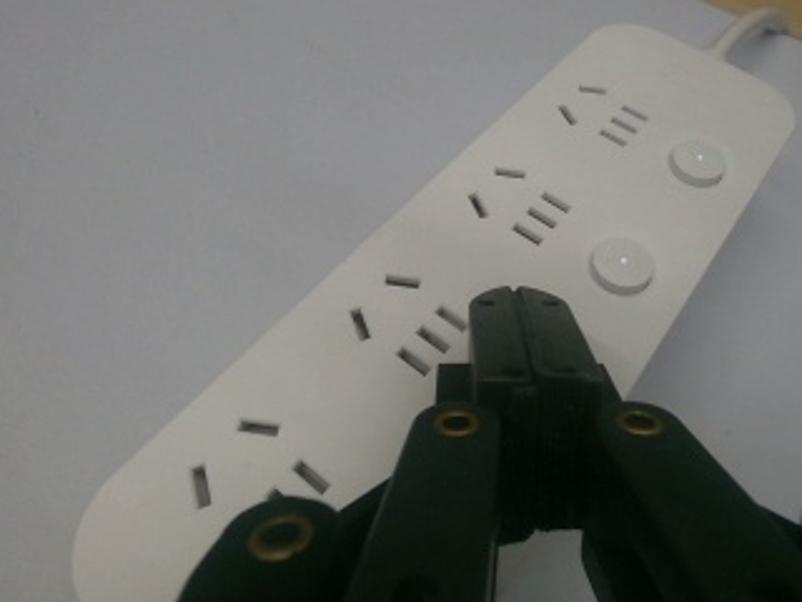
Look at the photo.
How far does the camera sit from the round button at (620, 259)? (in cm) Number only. 12.6
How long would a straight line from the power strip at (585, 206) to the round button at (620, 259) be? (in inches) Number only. 0.7
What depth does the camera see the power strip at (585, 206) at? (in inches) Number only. 5.4
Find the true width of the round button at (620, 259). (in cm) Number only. 1.4
